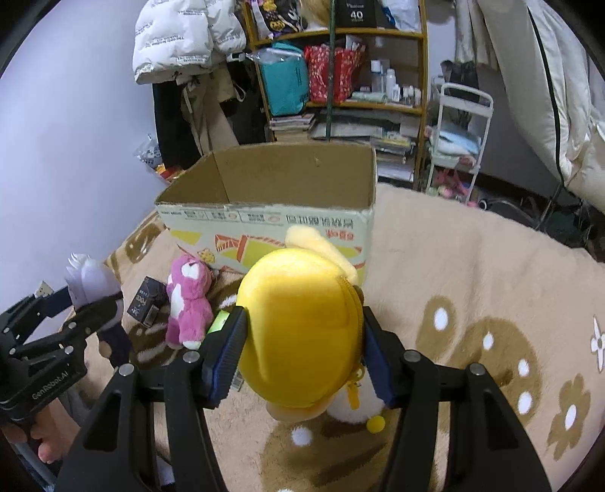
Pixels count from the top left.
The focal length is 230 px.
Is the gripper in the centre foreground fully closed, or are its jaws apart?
The gripper's jaws are apart, with a yellow object between them.

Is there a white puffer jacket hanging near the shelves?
Yes, there is.

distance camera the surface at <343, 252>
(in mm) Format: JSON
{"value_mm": 212}

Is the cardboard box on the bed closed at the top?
No, the top of the cardboard box is open.

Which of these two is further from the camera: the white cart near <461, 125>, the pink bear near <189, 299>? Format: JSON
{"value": "white cart"}

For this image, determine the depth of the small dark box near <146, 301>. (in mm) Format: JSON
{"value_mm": 257}

